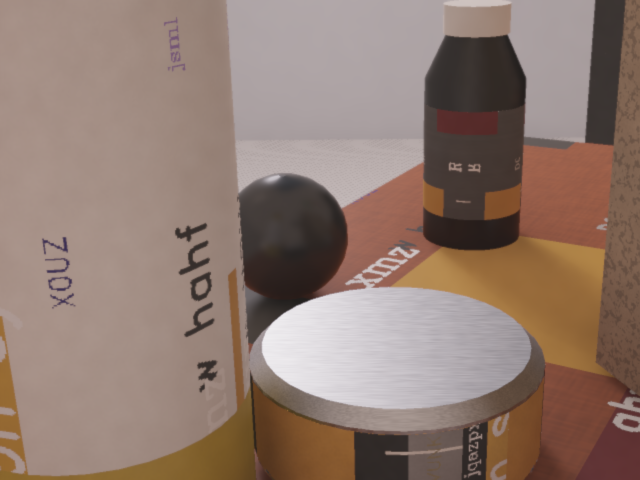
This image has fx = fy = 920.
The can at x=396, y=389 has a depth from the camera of 240 millimeters.
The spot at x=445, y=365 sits 251 millimeters from the camera.
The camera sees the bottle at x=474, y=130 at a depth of 409 millimeters.
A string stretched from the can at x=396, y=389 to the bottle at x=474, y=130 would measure 196 millimeters.
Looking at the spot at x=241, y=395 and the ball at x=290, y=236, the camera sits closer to the spot at x=241, y=395.
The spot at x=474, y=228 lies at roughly 424 millimeters from the camera.
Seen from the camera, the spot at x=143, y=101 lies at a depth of 179 millimeters.
